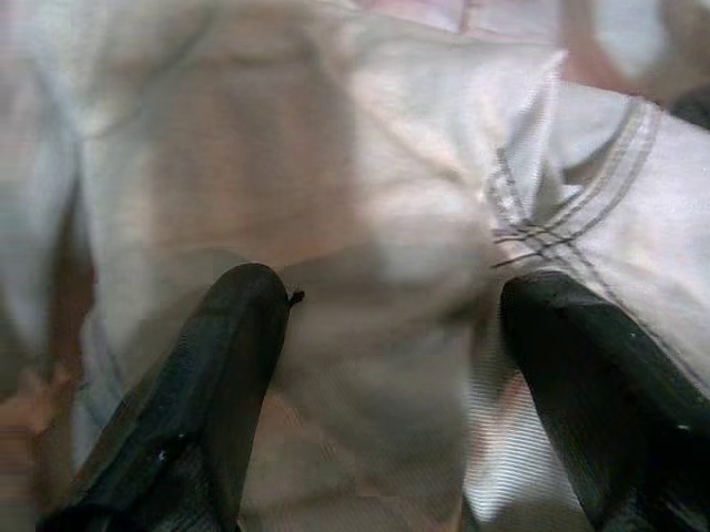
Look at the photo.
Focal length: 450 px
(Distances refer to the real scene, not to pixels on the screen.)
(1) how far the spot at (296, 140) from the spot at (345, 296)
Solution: 41 mm
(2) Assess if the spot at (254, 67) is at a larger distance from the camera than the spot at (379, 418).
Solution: Yes
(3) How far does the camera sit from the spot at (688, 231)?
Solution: 104 mm
